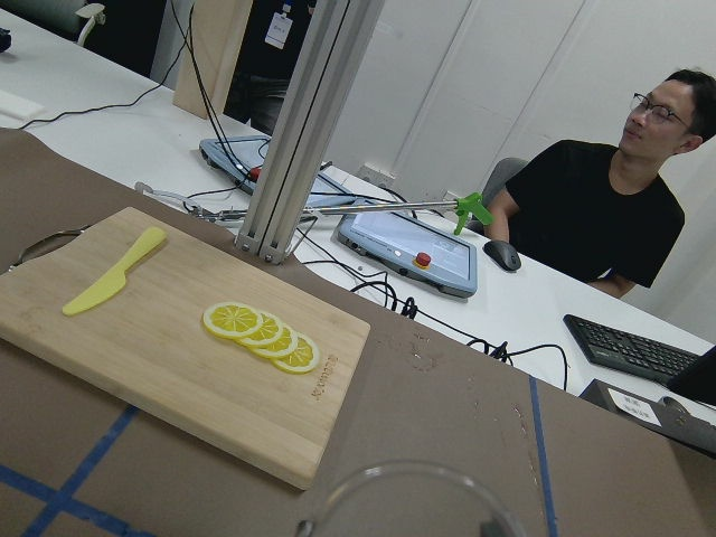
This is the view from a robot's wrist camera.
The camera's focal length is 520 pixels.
Question: Depth reading at pixel (96, 345), in centimetres? Use a full sentence.
Answer: The distance between the lens and pixel (96, 345) is 44.3cm.

Question: Quick one: depth of pixel (278, 476), in centimetres? Use a full sentence.
Answer: The camera sees pixel (278, 476) at a depth of 42.5cm.

Question: Now determine: pixel (52, 104) or pixel (523, 223), which is farther from the camera? Use a full sentence.
Answer: As for pixel (52, 104) and pixel (523, 223), the farther away is pixel (523, 223).

Question: depth of pixel (678, 145)
(Unit: centimetres) Use a full sentence.
Answer: Pixel (678, 145) has a depth from the camera of 137.6cm.

